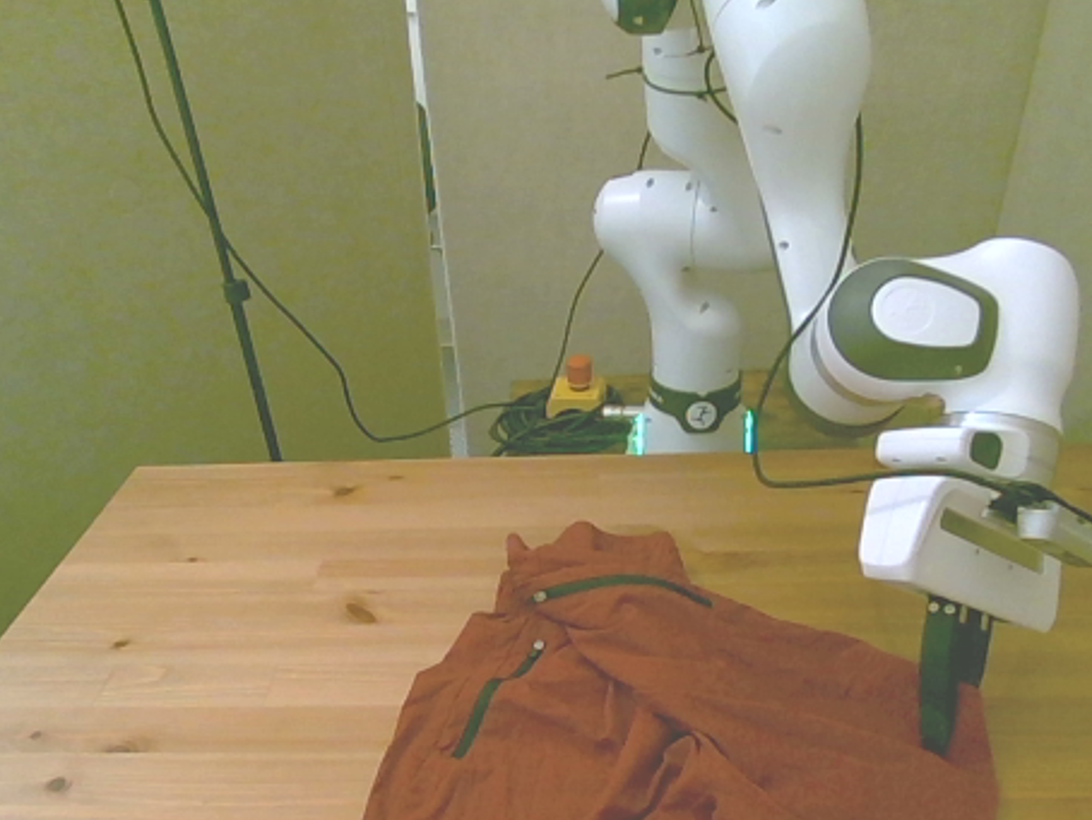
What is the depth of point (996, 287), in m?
0.626
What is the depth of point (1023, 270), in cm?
62.6
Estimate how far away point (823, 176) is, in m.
0.732
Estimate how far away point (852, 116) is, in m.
0.691
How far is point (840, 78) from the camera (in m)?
0.663
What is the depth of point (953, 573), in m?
0.597
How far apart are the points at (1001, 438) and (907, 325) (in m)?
0.093
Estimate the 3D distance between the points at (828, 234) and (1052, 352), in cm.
20.5
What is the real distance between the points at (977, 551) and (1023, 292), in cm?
17.5
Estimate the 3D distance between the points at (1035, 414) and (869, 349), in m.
0.114
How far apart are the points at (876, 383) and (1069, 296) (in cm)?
13.9
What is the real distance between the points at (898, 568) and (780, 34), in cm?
38.3
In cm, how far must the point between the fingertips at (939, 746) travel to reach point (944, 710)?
2.9
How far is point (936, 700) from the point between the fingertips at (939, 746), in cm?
3.3
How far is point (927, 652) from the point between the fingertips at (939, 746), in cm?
6.3
